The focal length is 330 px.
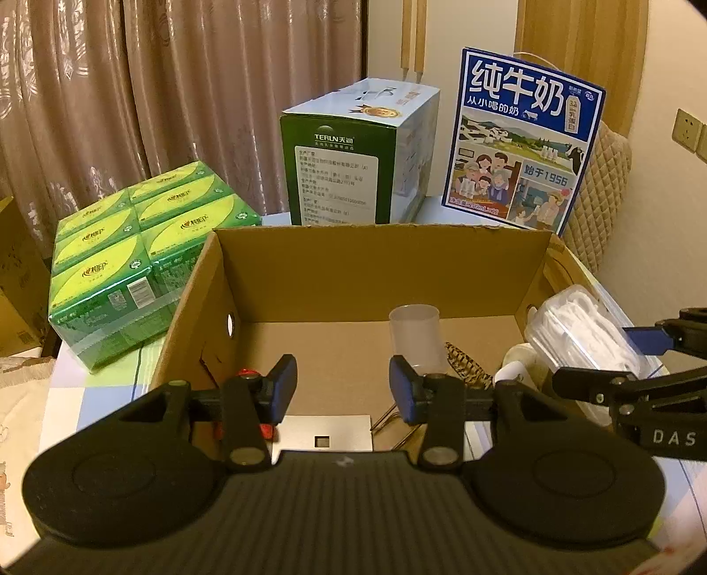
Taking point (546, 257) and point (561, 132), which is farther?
point (561, 132)

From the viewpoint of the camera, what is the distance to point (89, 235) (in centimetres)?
32.9

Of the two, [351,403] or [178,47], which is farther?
[178,47]

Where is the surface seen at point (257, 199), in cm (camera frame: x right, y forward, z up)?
(-37.2, 135.3, 35.3)

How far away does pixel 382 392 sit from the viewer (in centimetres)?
30.4

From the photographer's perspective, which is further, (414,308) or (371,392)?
(414,308)

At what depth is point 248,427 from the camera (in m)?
0.072

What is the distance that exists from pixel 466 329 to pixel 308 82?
1.121 metres

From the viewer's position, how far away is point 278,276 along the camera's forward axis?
1.032 ft

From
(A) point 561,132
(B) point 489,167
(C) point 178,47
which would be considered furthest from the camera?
(C) point 178,47

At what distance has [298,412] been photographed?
28.8cm

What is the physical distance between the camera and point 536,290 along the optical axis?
1.040 feet

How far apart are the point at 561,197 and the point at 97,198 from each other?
5.226 ft

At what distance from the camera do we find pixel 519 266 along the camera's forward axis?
1.021 ft

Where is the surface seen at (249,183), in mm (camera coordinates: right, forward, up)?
(-395, 1295, 410)

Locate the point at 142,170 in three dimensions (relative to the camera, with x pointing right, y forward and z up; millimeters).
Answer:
(-812, 1097, 446)

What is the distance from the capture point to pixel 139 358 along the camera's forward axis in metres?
0.318

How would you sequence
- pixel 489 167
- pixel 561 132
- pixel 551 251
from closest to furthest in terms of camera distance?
pixel 551 251, pixel 561 132, pixel 489 167

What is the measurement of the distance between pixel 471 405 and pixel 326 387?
23.3 cm

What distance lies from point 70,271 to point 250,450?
14.53 inches

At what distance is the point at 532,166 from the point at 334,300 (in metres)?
0.379

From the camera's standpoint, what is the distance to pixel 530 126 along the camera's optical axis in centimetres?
39.7

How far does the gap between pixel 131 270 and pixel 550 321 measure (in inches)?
14.16
